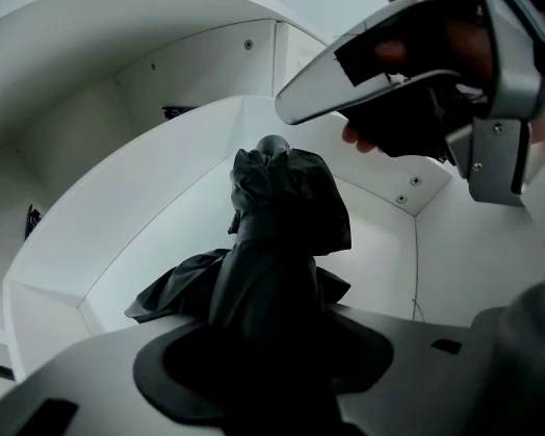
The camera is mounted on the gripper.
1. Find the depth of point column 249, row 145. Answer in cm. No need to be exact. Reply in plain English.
Point column 249, row 145 has a depth from the camera of 24 cm.
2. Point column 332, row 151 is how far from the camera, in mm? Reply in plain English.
In this image, the depth of point column 332, row 151 is roughly 187 mm.
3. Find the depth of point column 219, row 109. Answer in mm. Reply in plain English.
The distance from the camera to point column 219, row 109 is 165 mm.
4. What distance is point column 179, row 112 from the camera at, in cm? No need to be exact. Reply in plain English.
The depth of point column 179, row 112 is 28 cm.
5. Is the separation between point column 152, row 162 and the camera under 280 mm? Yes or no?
Yes.
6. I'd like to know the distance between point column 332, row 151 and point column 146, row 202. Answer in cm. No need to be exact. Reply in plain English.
The segment joining point column 332, row 151 and point column 146, row 202 has a length of 22 cm.
